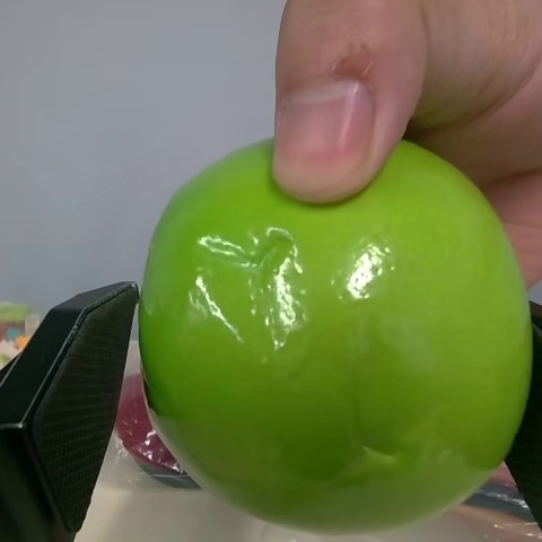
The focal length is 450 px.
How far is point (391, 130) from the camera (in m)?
0.064
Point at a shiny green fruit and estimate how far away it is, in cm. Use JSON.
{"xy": [333, 340], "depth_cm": 6.4}
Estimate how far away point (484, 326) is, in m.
0.065
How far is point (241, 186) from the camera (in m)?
0.073
